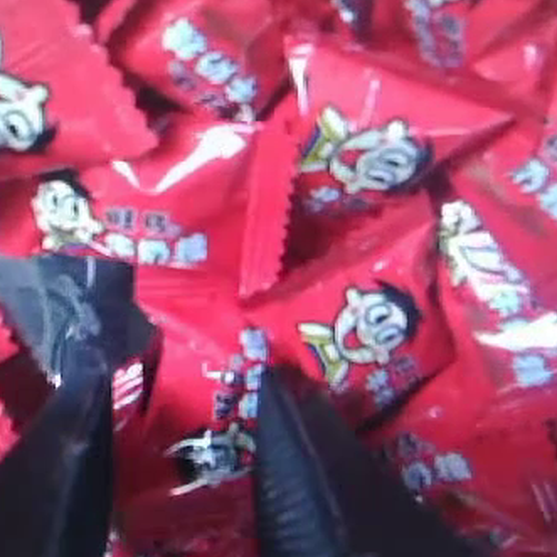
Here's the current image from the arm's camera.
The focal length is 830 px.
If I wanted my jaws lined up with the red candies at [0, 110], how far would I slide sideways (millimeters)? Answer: 22 to the left
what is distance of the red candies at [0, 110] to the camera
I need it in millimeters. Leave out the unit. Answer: 99
